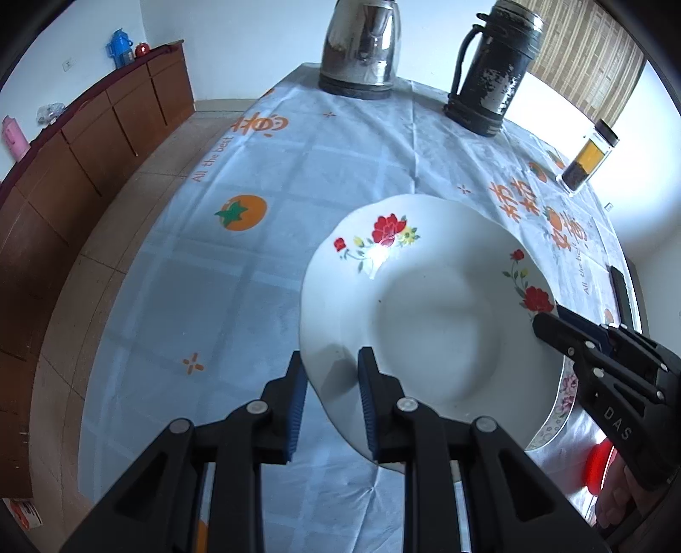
**Estimate how far from the lens the point at 407,99 is. [mm] Digits only.**
430

**distance from camera to the point at 521,159? [mm] Digits only.**
399

**What's the range from the camera to the point at 243,266? [mm] Digits only.**
237

**Range to the point at 168,383? [mm] Digits only.**
185

**What's the range from the camera to the point at 441,104? [mm] Digits only.**
446

**Estimate the true distance between the point at 381,170 and the point at 243,266. [mm] Digits only.**
212

**Let me know the depth of the point at 381,170. [mm] Digits only.**
309

